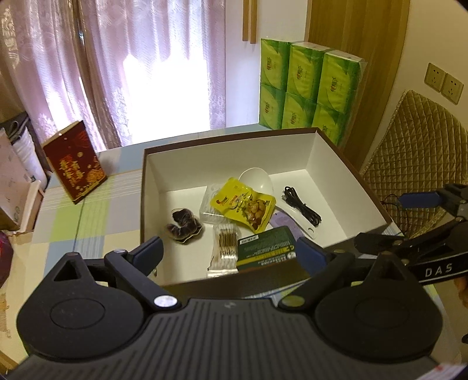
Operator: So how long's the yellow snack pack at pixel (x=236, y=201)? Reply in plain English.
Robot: It measures roughly 4.1 in.
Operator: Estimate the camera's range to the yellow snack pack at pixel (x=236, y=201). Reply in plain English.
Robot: Maybe 15.0 in.
